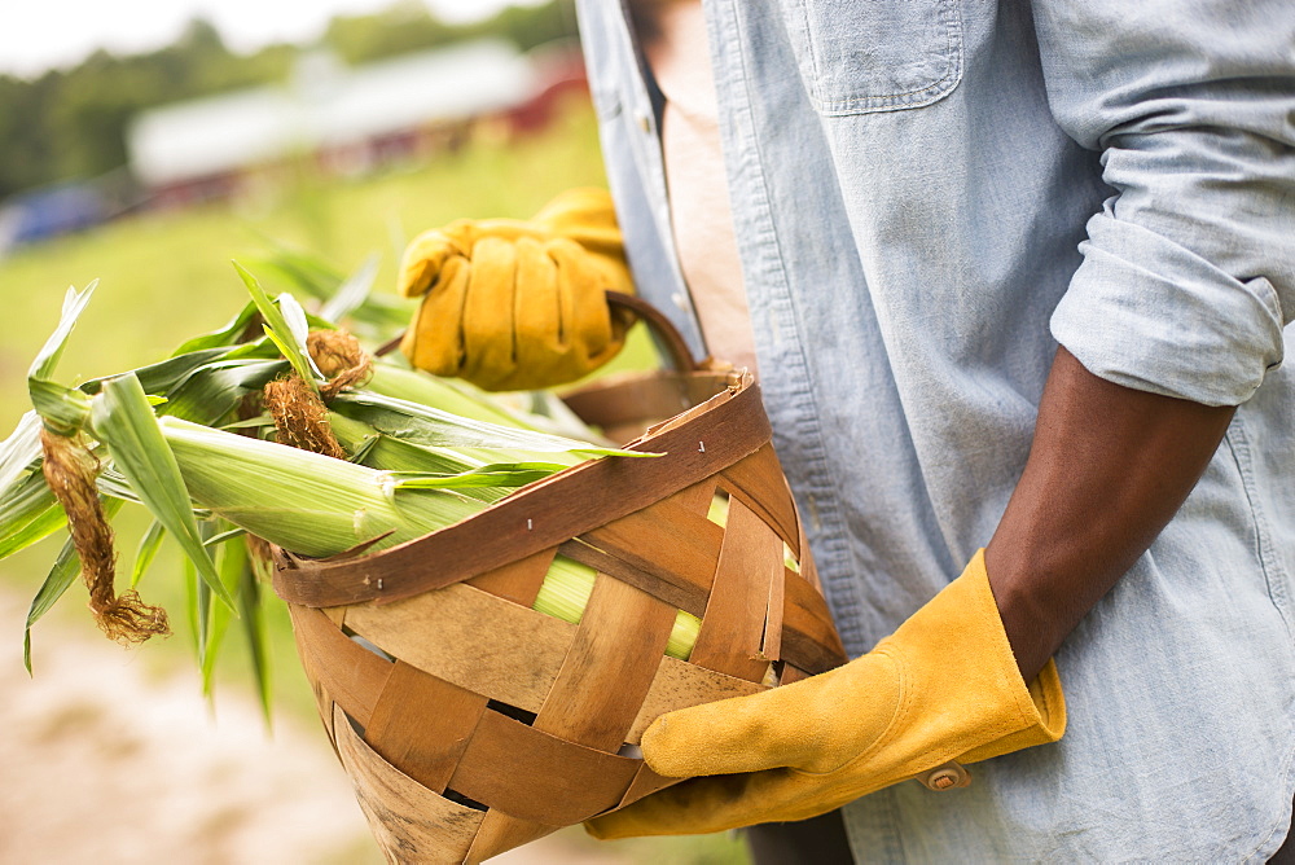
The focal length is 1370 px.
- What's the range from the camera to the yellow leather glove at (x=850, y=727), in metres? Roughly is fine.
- 0.66 m.
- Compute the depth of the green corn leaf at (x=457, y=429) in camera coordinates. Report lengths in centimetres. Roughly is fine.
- 70 cm.
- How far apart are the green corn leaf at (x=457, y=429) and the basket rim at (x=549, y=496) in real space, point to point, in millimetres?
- 105 mm.
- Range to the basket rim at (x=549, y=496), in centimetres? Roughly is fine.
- 62 cm.
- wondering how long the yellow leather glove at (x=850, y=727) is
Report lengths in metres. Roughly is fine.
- 0.24 m.
